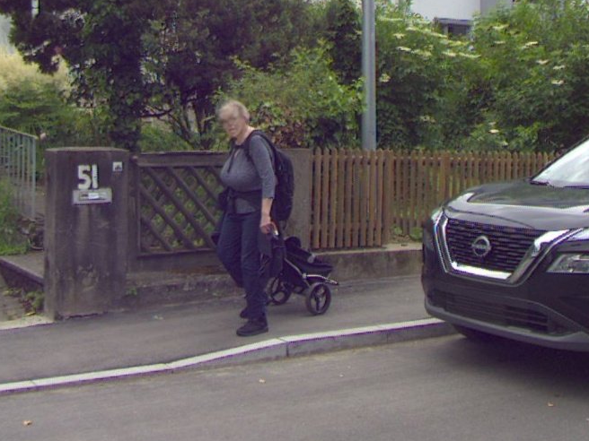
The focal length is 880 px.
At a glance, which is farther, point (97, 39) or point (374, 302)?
point (97, 39)

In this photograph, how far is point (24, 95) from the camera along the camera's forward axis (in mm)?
12980

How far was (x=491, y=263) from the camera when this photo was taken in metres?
5.77

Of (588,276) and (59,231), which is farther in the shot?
(59,231)

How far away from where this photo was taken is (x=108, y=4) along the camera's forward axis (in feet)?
29.5

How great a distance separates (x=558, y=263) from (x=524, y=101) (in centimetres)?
546

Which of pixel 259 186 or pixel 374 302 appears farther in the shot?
pixel 374 302

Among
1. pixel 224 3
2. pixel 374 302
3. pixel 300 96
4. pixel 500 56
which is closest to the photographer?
pixel 374 302

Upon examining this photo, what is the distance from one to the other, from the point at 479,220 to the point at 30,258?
4.00 meters

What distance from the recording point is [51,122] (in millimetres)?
10827

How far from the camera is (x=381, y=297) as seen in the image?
7.64 meters

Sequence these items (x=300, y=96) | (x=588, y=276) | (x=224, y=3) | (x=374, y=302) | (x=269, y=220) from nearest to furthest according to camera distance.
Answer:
1. (x=588, y=276)
2. (x=269, y=220)
3. (x=374, y=302)
4. (x=300, y=96)
5. (x=224, y=3)

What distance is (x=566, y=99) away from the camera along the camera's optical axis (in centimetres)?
1054

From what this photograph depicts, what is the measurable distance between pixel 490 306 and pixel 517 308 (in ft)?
0.51

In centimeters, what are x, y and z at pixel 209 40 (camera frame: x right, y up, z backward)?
(-105, 213, -1072)

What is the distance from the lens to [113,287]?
6925mm

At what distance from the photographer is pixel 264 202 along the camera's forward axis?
632 centimetres

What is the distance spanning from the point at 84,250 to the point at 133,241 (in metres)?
0.50

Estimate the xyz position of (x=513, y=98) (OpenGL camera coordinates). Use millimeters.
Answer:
(2502, 1382, -10589)

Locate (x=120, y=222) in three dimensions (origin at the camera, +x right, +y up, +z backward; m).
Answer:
(-1.40, -0.02, -7.01)

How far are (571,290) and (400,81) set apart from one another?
610cm

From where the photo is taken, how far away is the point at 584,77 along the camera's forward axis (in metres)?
10.5

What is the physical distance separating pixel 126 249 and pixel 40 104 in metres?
6.70
